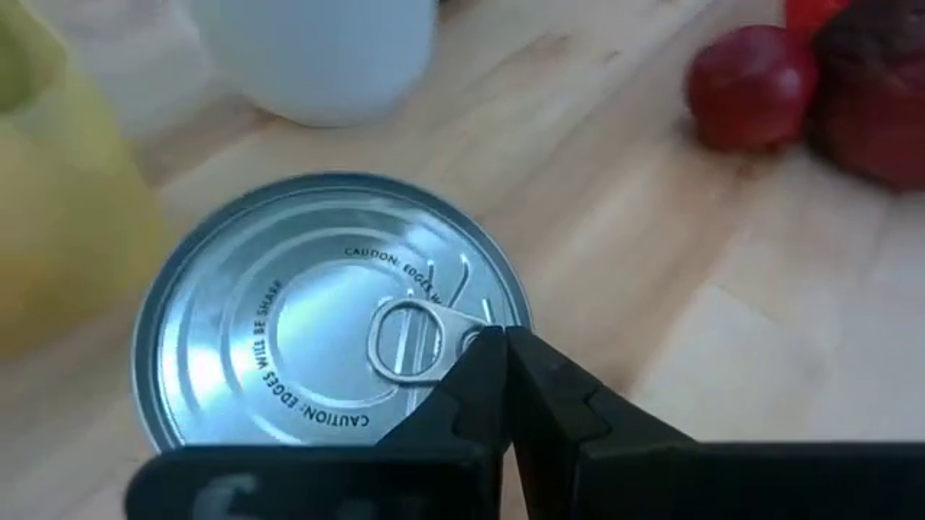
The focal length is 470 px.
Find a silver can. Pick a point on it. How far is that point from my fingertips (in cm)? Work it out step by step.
Where the fingertips would meet: at (508, 346), depth ≈ 11.0 cm
Silver can: at (268, 367), depth ≈ 10.7 cm
Forward = object depth − fingertip depth = 10.7 − 11.0 = -0.3 cm
Right of the fingertips ≈ -5.5 cm
Down from the fingertips ≈ 0.5 cm
Total distance = √(forward² + right² + down²) = √((-0.3)² + (-5.5)² + 0.5²) = 5.5 cm
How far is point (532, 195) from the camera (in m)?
0.183
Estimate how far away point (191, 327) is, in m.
0.105
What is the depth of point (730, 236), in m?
0.178
